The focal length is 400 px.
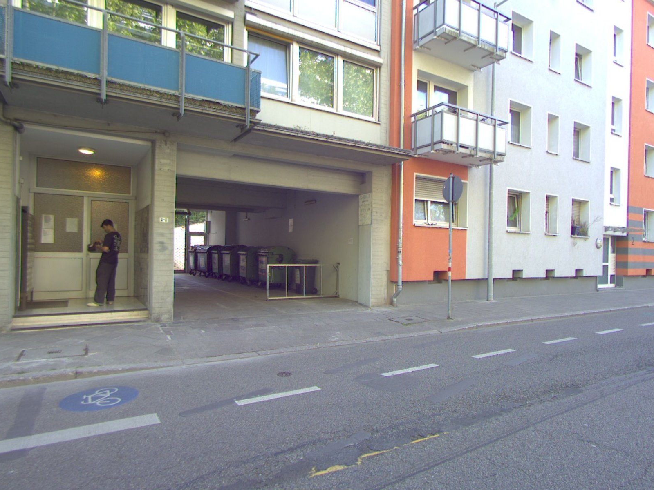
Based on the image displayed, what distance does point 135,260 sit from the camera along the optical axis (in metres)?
9.62

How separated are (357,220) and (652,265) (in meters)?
16.4

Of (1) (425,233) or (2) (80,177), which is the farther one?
(1) (425,233)

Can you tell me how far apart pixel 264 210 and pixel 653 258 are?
17.8 metres

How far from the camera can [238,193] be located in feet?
45.3

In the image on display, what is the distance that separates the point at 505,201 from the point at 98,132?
493 inches

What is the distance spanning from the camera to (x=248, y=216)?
17.8 metres

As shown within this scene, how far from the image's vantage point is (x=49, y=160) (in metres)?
8.71

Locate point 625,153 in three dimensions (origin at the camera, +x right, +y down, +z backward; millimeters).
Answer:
(12556, -3719, -17499)

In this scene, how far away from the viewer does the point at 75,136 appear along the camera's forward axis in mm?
7332

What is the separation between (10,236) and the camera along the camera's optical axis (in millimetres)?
6562

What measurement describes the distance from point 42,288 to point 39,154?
9.30 feet

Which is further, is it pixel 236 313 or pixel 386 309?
pixel 386 309

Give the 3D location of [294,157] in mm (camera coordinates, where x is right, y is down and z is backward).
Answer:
(-739, -1939, -9224)

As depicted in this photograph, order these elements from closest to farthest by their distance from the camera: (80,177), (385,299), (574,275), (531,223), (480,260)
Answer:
(80,177)
(385,299)
(480,260)
(531,223)
(574,275)

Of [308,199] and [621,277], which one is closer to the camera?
[308,199]

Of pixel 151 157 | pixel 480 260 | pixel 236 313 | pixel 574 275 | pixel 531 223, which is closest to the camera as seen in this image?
pixel 151 157

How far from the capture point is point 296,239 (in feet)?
45.8

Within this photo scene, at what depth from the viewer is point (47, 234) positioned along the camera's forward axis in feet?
28.4

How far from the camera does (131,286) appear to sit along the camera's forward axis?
948 cm

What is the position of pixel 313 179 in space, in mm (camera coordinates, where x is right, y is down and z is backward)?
(-355, -1585, -10073)

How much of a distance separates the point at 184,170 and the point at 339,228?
193 inches

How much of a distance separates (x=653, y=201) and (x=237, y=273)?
18996 mm
